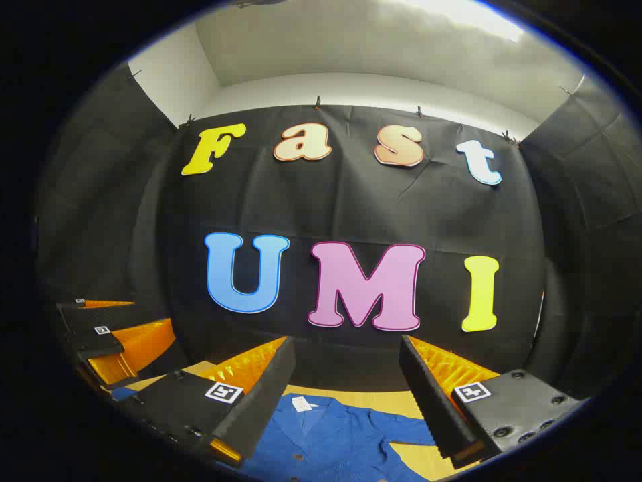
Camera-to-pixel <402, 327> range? Depth: 59.4cm.
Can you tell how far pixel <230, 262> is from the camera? Looks like 70.5cm.
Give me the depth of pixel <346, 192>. 72.7cm.
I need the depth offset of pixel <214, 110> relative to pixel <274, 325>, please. 21.0cm behind.
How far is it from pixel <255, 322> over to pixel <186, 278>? Best guess: 32.9cm.
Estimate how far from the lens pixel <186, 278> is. The depth is 69.2cm.
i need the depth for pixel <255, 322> Estimated at 67.5cm.
